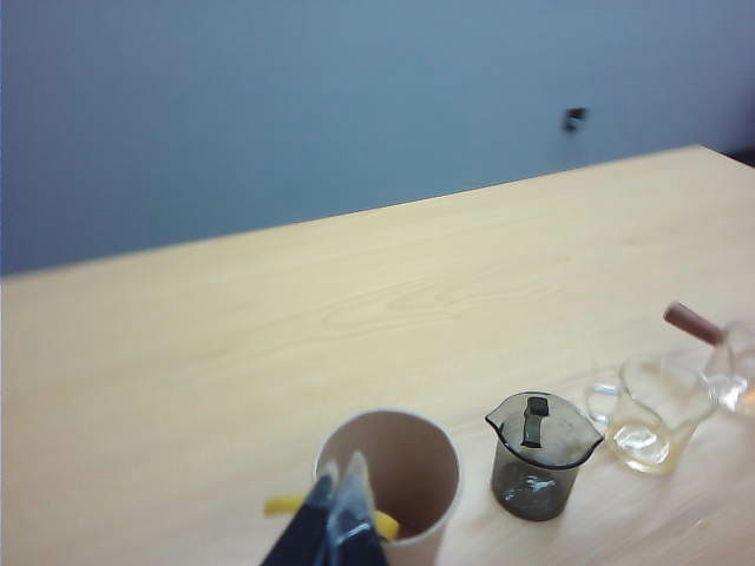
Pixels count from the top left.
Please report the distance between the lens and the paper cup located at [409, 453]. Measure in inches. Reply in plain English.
Seen from the camera, the paper cup located at [409, 453] lies at a depth of 12 inches.

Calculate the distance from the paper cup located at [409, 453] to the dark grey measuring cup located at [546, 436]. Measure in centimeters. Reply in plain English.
The direct distance between the paper cup located at [409, 453] and the dark grey measuring cup located at [546, 436] works out to 10 centimeters.

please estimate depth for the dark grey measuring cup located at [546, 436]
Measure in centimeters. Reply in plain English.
The camera sees the dark grey measuring cup located at [546, 436] at a depth of 35 centimeters.

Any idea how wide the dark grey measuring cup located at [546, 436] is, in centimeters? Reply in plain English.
The real-world width of the dark grey measuring cup located at [546, 436] is close to 5 centimeters.

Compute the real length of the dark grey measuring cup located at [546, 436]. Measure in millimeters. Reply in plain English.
Taking its longest dimension, the dark grey measuring cup located at [546, 436] measures about 79 millimeters.

